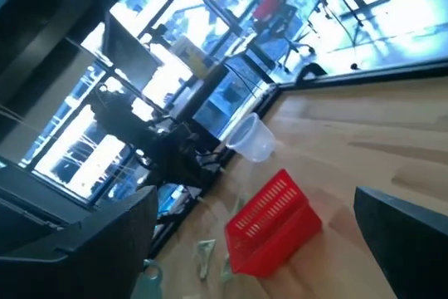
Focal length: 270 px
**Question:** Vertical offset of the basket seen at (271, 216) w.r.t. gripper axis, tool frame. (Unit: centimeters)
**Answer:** According to the wrist camera, the basket sits relative to the claw's center line at 21.7cm down.

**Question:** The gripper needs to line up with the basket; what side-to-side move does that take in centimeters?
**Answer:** Laterally, the basket lies away from the gripper tips by 5.5cm right.

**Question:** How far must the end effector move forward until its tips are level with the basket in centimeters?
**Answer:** For the fingertips to be even with the basket, the arm must advance 30.7cm.

